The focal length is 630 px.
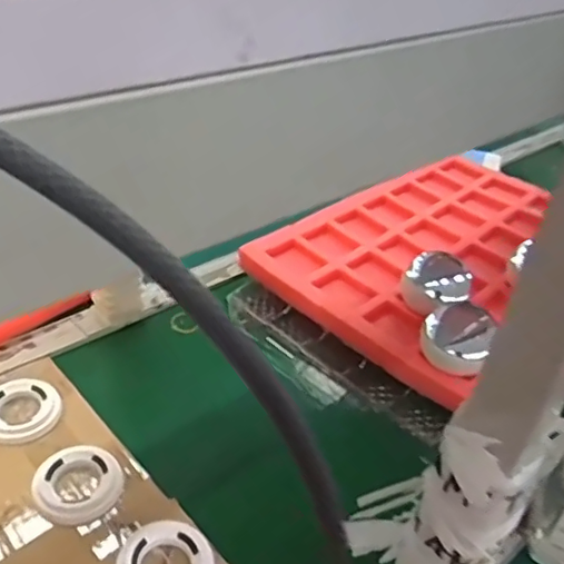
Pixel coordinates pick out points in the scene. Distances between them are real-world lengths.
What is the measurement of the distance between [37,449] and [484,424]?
39.5cm

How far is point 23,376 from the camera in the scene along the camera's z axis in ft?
2.022

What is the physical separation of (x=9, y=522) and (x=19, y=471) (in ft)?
0.160

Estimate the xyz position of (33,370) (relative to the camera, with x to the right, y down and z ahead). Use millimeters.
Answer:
(-245, 88, 622)

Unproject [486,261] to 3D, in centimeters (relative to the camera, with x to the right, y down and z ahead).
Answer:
(27.8, -2.7, 86.2)

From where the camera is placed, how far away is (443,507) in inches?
15.24

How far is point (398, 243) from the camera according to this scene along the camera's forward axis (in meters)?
0.864

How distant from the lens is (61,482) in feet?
1.729

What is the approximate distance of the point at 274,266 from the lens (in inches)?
29.86

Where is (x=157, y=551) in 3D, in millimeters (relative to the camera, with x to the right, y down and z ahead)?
(-96, 208, 488)

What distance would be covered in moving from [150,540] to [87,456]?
0.100m

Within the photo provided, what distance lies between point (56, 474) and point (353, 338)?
0.334 meters

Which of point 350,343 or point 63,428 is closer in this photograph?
point 63,428

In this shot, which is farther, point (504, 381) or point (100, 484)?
point (100, 484)

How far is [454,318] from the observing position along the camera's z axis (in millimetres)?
632

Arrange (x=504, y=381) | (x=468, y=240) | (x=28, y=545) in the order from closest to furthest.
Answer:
(x=504, y=381) < (x=28, y=545) < (x=468, y=240)

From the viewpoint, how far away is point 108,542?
48.9 centimetres

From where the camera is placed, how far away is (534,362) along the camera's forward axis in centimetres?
33.1

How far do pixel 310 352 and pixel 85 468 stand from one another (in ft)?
0.853

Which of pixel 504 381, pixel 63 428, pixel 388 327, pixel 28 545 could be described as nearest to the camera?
pixel 504 381

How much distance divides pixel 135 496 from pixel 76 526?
0.054 metres

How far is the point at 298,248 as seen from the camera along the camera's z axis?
2.656 ft

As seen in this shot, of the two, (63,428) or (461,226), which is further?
(461,226)
